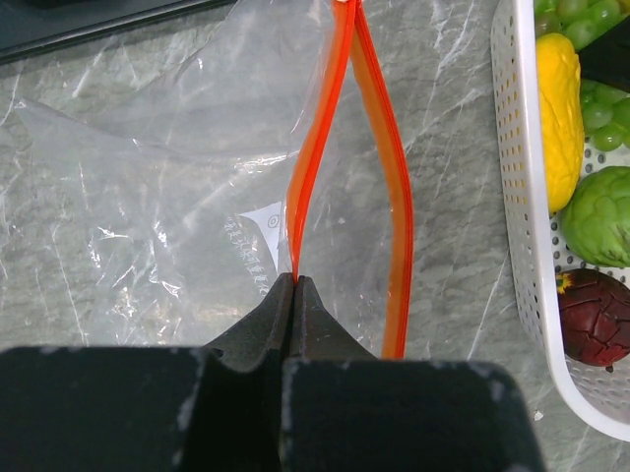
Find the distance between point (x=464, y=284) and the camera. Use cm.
31.9 cm, roughly.
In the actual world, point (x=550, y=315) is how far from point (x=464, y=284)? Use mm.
90 mm
